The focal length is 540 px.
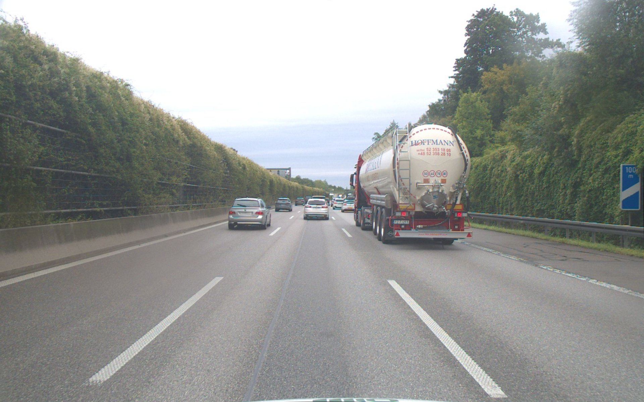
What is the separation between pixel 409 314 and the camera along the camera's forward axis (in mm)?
7319

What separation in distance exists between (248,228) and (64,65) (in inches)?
528

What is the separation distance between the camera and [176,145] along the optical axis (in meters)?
24.5

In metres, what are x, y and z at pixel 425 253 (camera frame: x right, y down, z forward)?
(2.76, 1.50, 15.21)

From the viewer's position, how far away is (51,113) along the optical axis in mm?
13303

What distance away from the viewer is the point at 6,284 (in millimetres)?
9137

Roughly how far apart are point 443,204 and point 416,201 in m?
0.93

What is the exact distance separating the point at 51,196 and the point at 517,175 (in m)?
24.2

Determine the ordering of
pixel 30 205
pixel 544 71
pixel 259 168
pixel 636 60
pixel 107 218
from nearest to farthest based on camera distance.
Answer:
pixel 30 205
pixel 107 218
pixel 636 60
pixel 544 71
pixel 259 168

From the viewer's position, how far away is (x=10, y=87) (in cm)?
1108

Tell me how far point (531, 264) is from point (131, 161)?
13369 mm

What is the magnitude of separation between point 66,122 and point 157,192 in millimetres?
7764

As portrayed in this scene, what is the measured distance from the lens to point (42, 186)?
12.8m

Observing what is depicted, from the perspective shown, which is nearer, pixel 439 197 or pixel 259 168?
pixel 439 197

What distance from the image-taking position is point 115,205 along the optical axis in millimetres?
17919

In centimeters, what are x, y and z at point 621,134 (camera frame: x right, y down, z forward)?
(1076, -222, 1982)

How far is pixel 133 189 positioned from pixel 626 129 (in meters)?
17.7

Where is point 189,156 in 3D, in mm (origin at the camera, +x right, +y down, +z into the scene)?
(-7283, -2080, 28604)

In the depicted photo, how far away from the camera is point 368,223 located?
83.6 ft

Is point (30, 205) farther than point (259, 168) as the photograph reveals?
No

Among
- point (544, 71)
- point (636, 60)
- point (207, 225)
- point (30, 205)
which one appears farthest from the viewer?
point (544, 71)

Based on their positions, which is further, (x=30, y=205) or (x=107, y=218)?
(x=107, y=218)

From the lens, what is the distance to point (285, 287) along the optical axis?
30.3 feet
